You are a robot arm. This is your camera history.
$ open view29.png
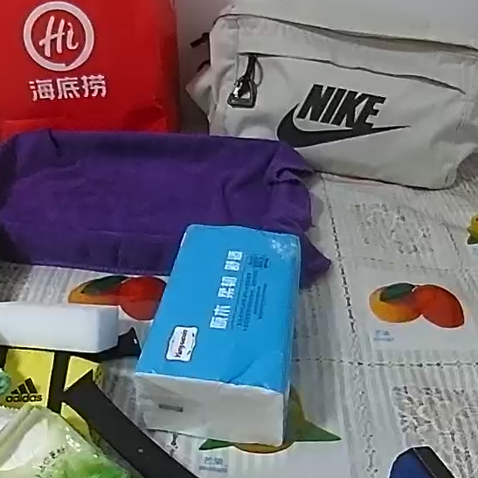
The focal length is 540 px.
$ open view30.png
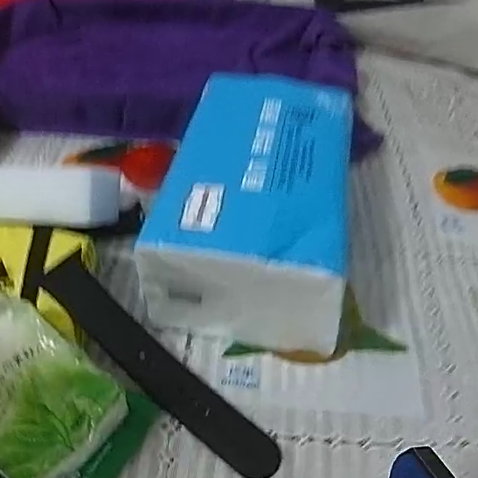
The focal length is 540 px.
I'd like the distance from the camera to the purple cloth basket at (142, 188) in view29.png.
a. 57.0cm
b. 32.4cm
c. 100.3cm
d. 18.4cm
a
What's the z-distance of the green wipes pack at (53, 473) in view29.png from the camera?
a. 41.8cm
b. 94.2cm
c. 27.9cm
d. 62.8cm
c
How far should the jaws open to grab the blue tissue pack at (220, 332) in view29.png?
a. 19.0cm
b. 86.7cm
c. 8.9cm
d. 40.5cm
c
